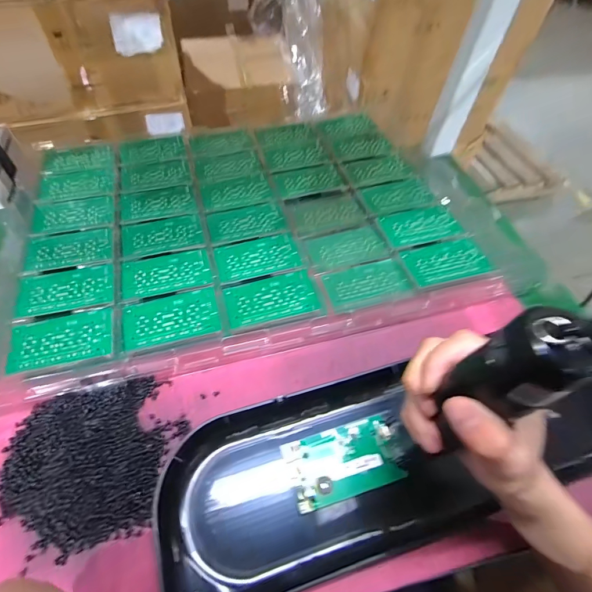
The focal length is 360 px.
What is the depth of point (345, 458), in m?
0.334
